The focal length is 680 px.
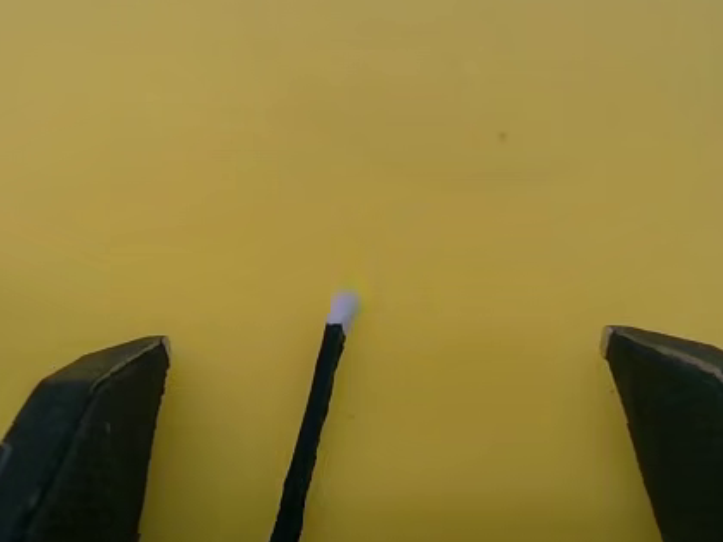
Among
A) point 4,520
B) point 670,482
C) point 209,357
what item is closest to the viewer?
point 4,520

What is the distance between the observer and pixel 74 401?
0.233ft

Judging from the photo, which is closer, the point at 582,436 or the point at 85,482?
the point at 85,482

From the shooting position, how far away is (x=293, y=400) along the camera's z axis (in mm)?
99

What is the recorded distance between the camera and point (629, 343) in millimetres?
94

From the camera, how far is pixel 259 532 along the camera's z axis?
8.6cm

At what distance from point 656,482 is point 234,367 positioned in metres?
0.06

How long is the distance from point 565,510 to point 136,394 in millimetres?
58

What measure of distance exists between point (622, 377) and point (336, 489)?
0.04 m

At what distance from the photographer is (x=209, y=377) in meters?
0.10

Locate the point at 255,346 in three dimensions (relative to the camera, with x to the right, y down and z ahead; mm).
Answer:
(-17, 12, 104)

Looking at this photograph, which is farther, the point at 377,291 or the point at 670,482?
the point at 377,291

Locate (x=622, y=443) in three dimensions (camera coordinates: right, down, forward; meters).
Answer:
(0.037, 0.025, 0.097)

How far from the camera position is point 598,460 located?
0.10m

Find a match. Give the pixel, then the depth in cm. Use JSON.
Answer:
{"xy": [300, 477], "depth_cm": 9.1}

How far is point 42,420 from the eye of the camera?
6.8 centimetres

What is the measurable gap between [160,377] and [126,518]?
0.069 ft

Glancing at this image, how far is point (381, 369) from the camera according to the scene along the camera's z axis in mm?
102
